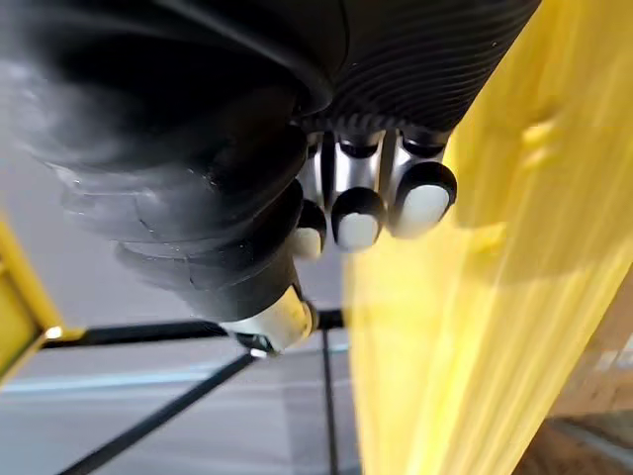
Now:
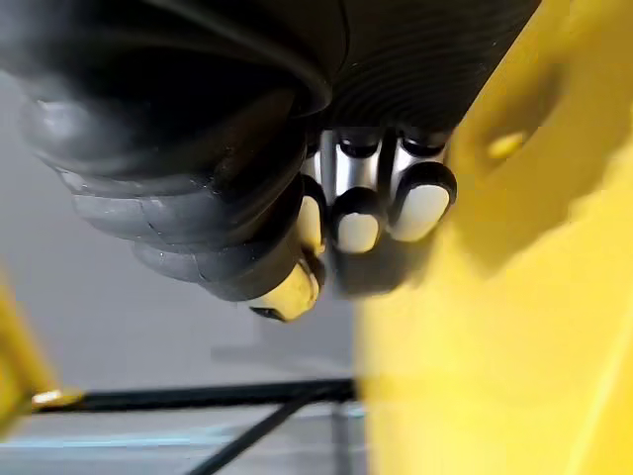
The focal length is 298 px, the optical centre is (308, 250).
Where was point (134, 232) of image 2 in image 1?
on the gripper
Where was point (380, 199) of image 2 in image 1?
moved
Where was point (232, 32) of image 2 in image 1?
on the gripper
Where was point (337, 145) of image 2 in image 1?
on the gripper
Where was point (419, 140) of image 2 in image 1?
on the gripper
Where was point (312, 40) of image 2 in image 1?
on the gripper
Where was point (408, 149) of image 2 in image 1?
on the gripper
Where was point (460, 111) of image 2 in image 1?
on the gripper
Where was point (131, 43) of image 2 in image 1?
on the gripper
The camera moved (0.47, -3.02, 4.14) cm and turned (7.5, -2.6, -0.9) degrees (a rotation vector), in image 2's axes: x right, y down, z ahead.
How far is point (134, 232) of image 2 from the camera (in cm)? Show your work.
In image 1: it moves with the camera, so can't triangulate
Depth by eye ~ 6.3 cm
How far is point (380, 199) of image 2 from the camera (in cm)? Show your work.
In image 1: it moved, so can't triangulate
Depth by eye ~ 12.4 cm
